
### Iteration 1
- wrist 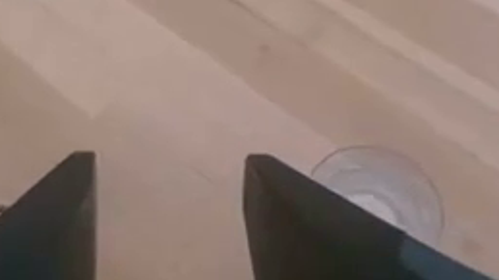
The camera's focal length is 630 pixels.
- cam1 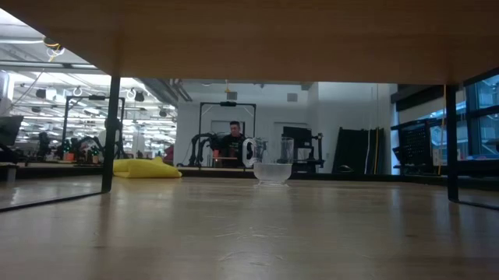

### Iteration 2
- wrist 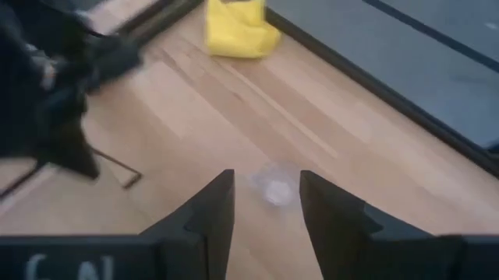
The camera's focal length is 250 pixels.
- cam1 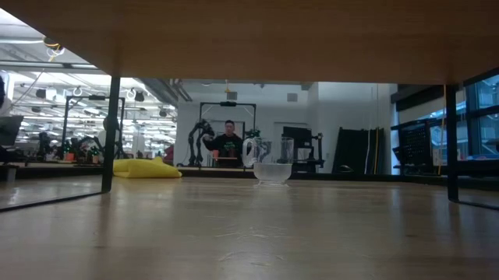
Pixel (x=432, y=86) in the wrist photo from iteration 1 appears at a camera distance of 464 mm.
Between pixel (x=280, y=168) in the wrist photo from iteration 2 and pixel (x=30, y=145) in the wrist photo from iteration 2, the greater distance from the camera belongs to pixel (x=280, y=168) in the wrist photo from iteration 2.
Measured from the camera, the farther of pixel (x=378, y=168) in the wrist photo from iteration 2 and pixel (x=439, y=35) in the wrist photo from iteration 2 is pixel (x=439, y=35) in the wrist photo from iteration 2.
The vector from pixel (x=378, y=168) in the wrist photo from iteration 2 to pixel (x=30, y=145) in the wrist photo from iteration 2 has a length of 477 mm.
